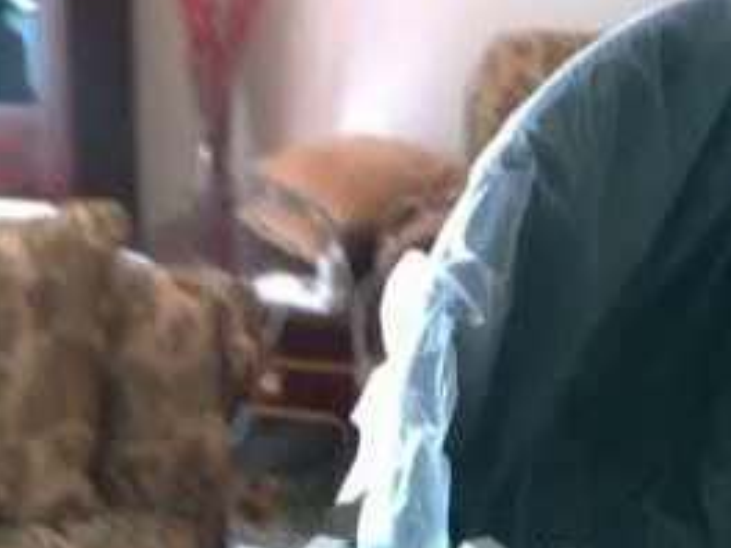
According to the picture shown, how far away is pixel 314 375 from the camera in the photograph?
6.655 ft

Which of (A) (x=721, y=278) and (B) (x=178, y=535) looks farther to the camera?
(B) (x=178, y=535)

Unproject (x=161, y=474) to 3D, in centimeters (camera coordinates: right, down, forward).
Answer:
(-31.7, 23.1, 139.2)

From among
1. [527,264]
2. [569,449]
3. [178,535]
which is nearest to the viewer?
[527,264]

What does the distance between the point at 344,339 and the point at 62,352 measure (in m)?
0.751

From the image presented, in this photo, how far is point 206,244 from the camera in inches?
101.87

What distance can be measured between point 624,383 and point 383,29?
2.527 meters

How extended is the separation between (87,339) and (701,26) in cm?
127.5

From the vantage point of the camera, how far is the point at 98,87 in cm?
268.3

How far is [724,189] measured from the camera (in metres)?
0.234

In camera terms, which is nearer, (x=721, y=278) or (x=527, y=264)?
(x=527, y=264)

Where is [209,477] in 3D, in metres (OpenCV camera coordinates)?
(-0.245, 0.234, 1.398)

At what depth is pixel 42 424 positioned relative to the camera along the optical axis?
1.324 m

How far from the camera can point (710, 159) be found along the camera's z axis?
23.2 centimetres

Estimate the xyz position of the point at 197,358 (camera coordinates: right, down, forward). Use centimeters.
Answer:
(-26.9, 9.8, 142.7)

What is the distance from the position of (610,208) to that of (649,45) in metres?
0.031

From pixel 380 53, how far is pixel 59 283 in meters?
1.512

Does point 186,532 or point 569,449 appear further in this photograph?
point 186,532

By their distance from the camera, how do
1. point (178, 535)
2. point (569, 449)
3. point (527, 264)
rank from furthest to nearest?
point (178, 535) → point (569, 449) → point (527, 264)

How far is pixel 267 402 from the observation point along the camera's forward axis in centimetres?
207.3

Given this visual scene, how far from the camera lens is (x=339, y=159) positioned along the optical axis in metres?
2.373

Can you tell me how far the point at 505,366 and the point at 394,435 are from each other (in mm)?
51

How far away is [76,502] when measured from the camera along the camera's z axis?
4.324 ft
